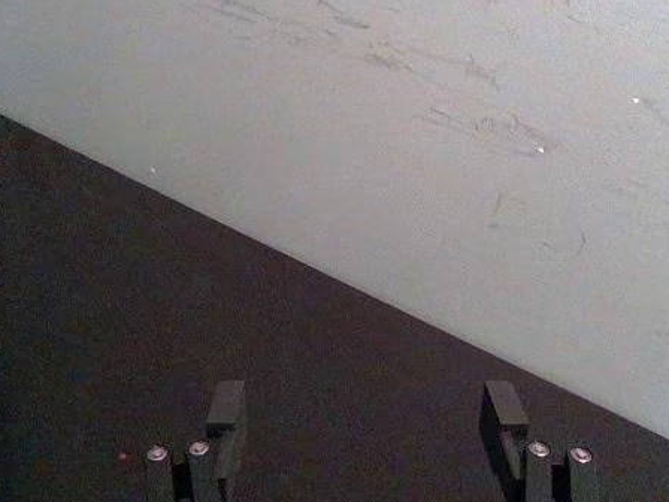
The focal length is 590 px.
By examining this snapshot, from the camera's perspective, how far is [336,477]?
1.024 feet

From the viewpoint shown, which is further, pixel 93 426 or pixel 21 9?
pixel 21 9

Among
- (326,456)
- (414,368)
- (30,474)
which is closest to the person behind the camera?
(30,474)

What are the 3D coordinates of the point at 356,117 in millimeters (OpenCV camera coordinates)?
(15, -93, 406)

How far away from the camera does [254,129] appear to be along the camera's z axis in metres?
0.43

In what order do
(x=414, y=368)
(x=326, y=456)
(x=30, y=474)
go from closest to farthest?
(x=30, y=474)
(x=326, y=456)
(x=414, y=368)

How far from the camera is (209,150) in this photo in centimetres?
44.9

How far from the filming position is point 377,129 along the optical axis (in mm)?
405

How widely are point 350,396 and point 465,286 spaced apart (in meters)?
0.13

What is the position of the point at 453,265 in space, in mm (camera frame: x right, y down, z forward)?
(87, 10, 430)

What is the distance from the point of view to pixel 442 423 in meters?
0.36

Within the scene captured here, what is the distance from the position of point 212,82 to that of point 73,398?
0.24m

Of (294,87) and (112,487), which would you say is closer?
(112,487)

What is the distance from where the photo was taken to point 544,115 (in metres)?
0.37

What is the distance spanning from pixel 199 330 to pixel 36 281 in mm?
98

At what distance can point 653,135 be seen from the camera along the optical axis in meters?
0.36

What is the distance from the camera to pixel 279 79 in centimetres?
41.0

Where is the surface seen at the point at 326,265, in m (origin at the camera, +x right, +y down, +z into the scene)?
(-0.006, 0.011, 0.461)

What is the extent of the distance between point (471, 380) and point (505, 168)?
14.5 cm

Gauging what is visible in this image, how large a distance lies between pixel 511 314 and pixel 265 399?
19.9cm

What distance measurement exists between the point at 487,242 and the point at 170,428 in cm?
24.2

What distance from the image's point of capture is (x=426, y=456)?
1.120 ft
